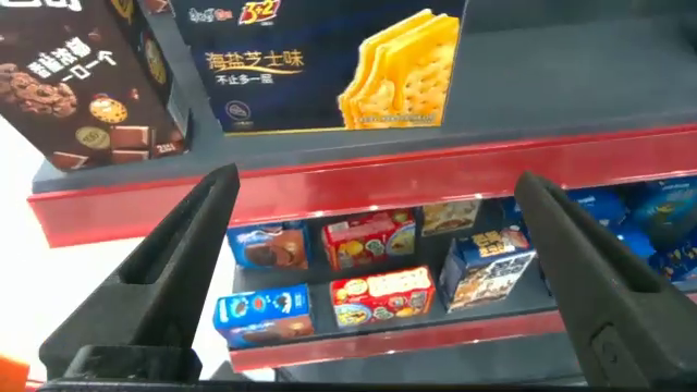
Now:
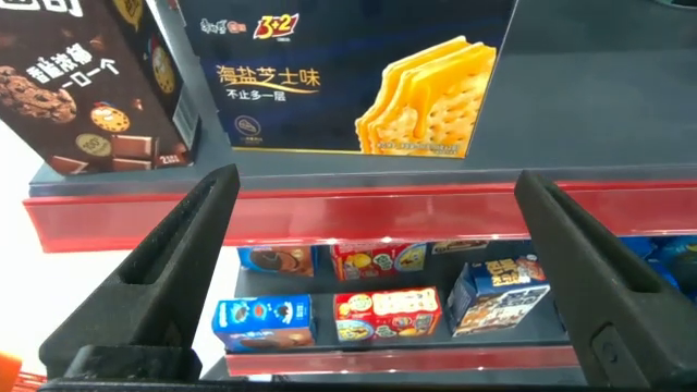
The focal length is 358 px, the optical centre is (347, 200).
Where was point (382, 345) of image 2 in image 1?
[381, 328]
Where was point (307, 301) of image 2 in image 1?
[304, 290]
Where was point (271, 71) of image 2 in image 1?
[257, 54]
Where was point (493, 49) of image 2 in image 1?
[456, 19]
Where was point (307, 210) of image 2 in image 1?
[300, 185]
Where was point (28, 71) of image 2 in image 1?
[30, 66]
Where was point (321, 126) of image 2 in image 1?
[307, 105]
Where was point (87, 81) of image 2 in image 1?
[86, 73]
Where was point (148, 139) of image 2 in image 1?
[145, 129]
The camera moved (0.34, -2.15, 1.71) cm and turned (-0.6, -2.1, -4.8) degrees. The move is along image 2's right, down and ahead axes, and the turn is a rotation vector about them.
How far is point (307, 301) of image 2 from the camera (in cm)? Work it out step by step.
Match in image 1: (304, 290)
Lens distortion: small
Corrected for the turn = (304, 290) rotated by (0.6, 2.1, 4.8) degrees = (310, 282)
Shift in y = 282 - 301 = -19 px
Pixels from centre = 282 - 200 = 82 px
Depth = (focal length * move down - pixels from centre * move ahead) / shift = (358 * (-2.15) - 82 * 1.71) / (-19) = (-769.7 - 140.22) / (-19) = -909.92 / (-19) = 47.9 cm
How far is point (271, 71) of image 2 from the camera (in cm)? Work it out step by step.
Match in image 1: (257, 54)
Lens distortion: small
Corrected for the turn = (257, 54) rotated by (0.6, 2.1, 4.8) degrees = (283, 44)
Shift in y = 44 - 71 = -27 px
Pixels from centre = 44 - 200 = -156 px
Depth = (focal length * move down - pixels from centre * move ahead) / shift = (358 * (-2.15) - (-156) * 1.71) / (-27) = (-769.7 - (-266.76)) / (-27) = -502.94 / (-27) = 18.6 cm
